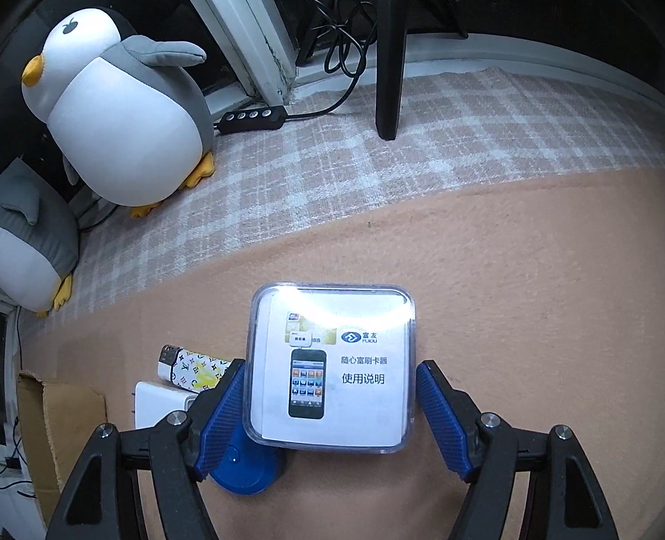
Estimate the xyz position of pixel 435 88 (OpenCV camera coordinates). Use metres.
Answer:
(0.090, -0.163, 0.193)

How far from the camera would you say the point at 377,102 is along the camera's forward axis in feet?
0.53

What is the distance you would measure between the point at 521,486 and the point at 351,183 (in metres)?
0.20

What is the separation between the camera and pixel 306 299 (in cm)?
11.3

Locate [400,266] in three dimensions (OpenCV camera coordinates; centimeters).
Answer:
(3.5, -0.2, 14.0)

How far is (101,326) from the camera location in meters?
0.18

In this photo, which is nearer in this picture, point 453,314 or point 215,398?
point 215,398

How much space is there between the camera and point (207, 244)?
0.18 m

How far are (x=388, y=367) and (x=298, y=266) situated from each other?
7.8cm

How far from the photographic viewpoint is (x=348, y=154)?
0.18 m

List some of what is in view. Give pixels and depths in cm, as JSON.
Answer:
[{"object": "plastic case", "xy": [332, 370], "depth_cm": 10.2}, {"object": "mat", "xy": [532, 259], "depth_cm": 12.4}, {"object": "lighter", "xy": [194, 368], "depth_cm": 13.6}]

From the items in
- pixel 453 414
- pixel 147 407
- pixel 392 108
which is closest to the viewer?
pixel 453 414

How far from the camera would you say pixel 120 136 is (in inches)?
5.27

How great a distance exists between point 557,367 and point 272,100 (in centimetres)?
29.1

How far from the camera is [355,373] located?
0.330 ft

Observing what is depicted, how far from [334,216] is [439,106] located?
134 mm

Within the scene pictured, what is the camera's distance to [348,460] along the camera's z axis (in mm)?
111

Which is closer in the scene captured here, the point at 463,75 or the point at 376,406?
the point at 376,406
